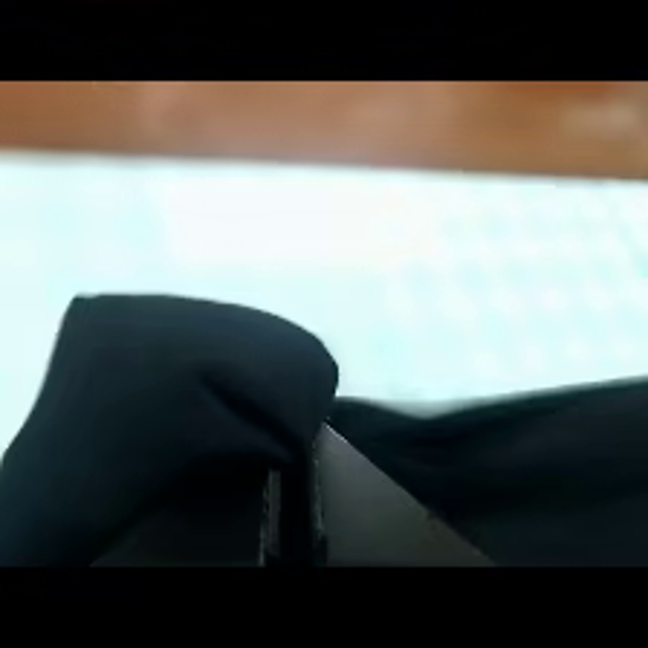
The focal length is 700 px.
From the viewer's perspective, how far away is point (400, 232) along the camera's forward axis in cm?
80.2

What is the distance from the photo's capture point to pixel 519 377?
2.529 feet

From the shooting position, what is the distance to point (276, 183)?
2.497ft

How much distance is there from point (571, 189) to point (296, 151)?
425 mm

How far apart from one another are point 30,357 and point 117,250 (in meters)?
0.135

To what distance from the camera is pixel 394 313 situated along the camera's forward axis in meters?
0.742

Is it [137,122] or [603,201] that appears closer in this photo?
[137,122]

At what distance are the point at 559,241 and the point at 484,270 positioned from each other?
153 mm

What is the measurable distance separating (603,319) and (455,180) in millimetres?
255

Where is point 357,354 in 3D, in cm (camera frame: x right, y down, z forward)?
(5.5, 1.9, 69.8)

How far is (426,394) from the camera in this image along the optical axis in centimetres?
70.9

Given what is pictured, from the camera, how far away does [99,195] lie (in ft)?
2.179

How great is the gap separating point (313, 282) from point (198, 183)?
0.515 ft

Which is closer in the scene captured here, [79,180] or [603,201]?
[79,180]

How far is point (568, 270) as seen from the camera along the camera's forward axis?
89.0 centimetres

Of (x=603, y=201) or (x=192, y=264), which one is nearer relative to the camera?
(x=192, y=264)

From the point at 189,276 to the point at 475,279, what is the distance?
13.66 inches

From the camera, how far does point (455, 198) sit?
0.868 metres

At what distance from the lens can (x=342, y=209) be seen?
782 millimetres

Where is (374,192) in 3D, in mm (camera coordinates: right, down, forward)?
(85, -168, 815)

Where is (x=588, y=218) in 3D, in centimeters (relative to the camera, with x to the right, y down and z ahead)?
(39.7, -16.2, 96.2)
